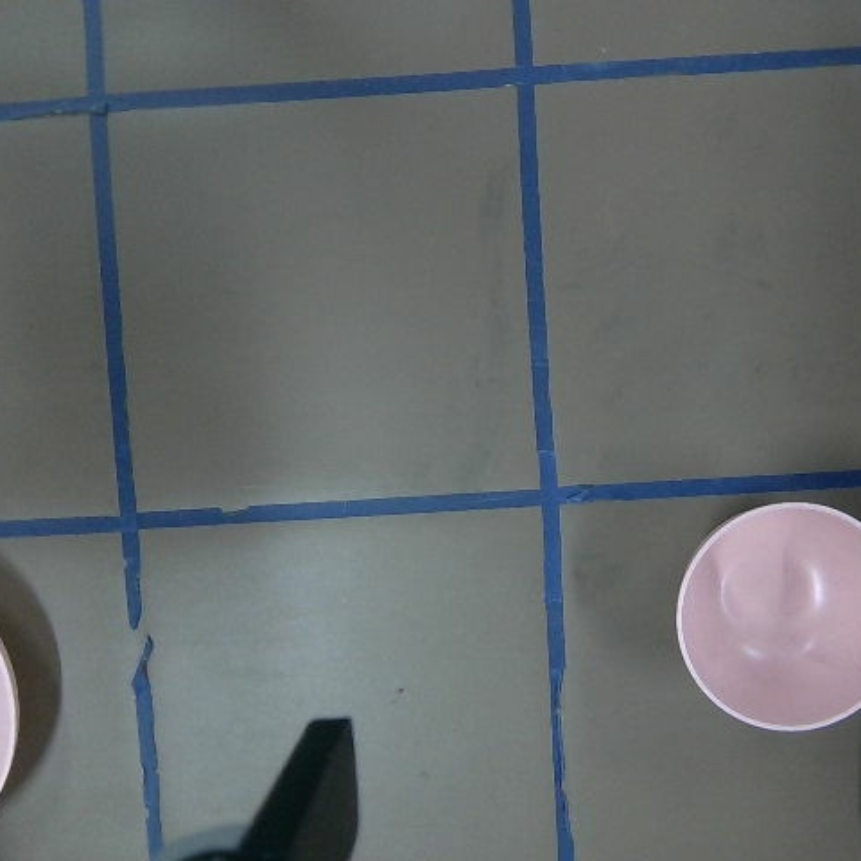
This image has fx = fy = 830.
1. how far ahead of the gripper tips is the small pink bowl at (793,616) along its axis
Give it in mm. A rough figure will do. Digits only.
312
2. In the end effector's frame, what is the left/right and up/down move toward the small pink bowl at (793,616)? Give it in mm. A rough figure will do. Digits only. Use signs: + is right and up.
(130, -80)
